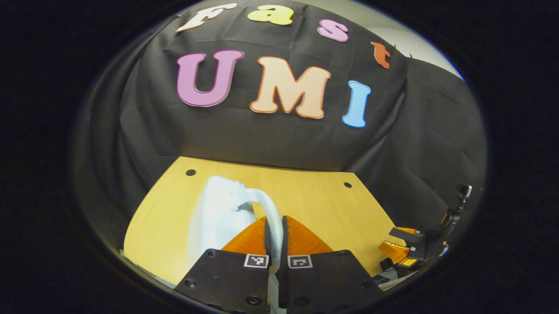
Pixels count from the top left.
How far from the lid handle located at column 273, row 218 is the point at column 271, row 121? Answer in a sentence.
The point at column 271, row 121 and the lid handle located at column 273, row 218 sit about 51.6 cm from each other.
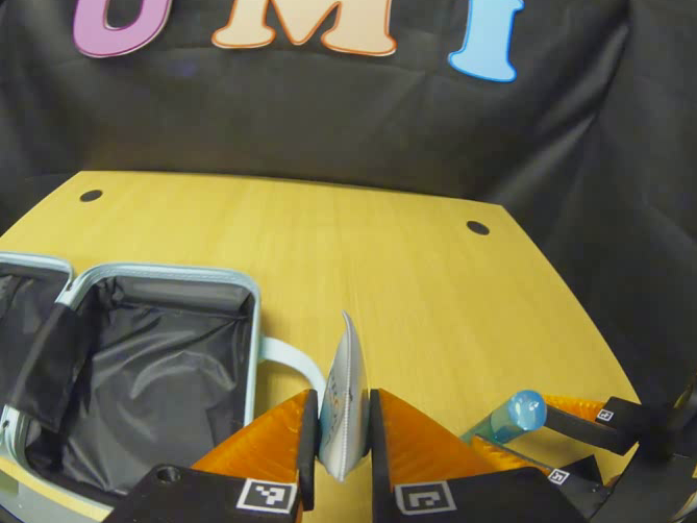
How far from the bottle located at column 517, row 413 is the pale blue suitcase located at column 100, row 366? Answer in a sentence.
The pale blue suitcase located at column 100, row 366 and the bottle located at column 517, row 413 sit about 38.5 cm from each other.
